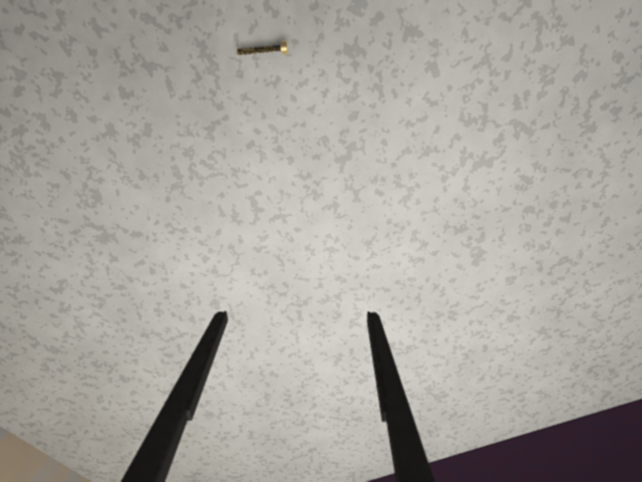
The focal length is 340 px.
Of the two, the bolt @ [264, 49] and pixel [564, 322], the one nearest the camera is the bolt @ [264, 49].
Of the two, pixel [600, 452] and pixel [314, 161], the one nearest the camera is pixel [314, 161].
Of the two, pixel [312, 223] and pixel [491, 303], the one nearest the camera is pixel [312, 223].
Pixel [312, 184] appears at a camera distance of 12.8 inches.
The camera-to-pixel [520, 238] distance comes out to 14.2 inches.
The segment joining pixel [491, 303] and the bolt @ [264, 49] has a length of 14.1 inches.
